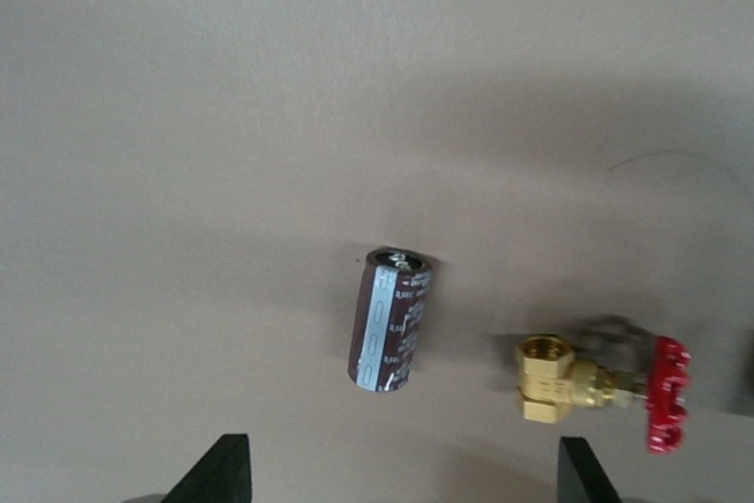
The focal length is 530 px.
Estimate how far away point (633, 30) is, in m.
0.21
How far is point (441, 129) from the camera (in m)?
0.23
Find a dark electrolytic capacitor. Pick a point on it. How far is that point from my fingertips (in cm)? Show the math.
Where the fingertips would meet: at (403, 464), depth ≈ 16.4 cm
Dark electrolytic capacitor: at (397, 275), depth ≈ 22.2 cm
Ahead = object depth - fingertip depth = 22.2 - 16.4 = 5.8 cm
Right of the fingertips ≈ -0.6 cm
Down from the fingertips ≈ -5.9 cm
Distance = √(ahead² + right² + down²) = √(5.8² + (-0.6)² + (-5.9)²) = 8.3 cm
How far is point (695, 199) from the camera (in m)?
0.23
